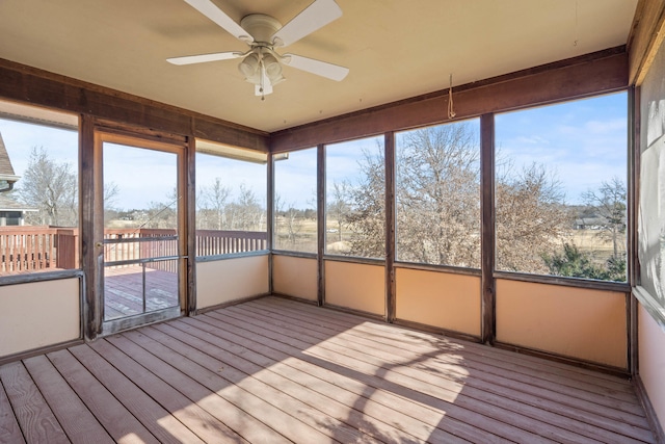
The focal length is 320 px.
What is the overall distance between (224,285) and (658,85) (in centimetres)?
481

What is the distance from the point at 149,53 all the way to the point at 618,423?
4303 mm

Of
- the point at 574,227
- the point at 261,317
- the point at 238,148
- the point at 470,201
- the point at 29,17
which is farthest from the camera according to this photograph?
the point at 238,148

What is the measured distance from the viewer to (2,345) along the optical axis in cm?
286

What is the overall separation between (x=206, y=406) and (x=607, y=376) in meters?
3.12

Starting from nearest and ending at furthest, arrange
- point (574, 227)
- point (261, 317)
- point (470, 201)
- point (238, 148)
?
point (574, 227) < point (470, 201) < point (261, 317) < point (238, 148)

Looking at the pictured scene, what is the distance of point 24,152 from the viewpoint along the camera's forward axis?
3055 mm

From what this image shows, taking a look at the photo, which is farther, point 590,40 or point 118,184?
point 118,184

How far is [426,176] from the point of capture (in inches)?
150

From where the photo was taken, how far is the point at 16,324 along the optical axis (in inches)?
116

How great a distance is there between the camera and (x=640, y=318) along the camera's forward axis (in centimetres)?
245

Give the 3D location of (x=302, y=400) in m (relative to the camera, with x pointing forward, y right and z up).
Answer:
(2.31, -0.21, -1.27)

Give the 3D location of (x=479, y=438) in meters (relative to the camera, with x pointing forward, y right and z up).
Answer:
(1.91, 0.87, -1.27)

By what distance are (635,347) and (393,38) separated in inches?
121

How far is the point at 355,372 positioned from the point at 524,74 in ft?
10.2

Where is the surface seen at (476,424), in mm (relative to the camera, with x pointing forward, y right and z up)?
(2031, 903, -1271)

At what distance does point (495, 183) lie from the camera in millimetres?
3273

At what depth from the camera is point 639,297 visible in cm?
232

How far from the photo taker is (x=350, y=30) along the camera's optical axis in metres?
2.36

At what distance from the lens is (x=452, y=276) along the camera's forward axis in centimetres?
353

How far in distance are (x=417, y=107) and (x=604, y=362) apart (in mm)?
2986

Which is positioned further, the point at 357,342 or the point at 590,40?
the point at 357,342
